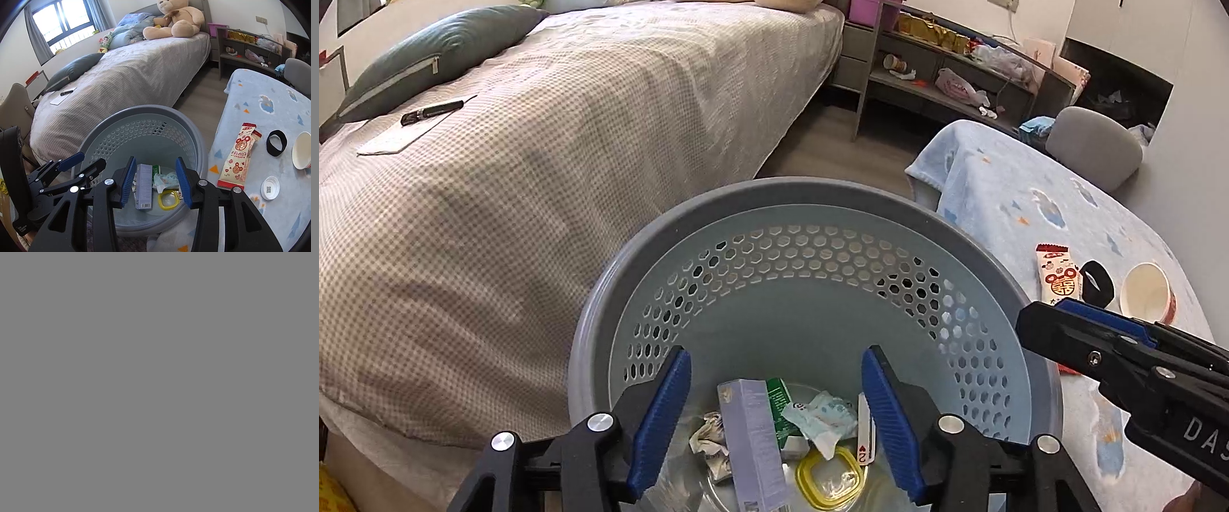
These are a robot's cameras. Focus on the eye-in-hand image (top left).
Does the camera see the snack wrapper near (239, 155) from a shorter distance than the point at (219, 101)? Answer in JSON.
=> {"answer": true}
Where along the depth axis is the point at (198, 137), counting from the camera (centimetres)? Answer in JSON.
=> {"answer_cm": 17.6}
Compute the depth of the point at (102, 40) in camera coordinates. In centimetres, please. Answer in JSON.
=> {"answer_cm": 124.0}
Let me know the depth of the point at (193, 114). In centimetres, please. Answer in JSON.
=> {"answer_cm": 86.0}
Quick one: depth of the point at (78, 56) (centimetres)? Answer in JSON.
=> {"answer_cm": 125.1}
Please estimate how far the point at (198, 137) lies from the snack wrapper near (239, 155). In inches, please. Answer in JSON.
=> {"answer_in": 2.8}
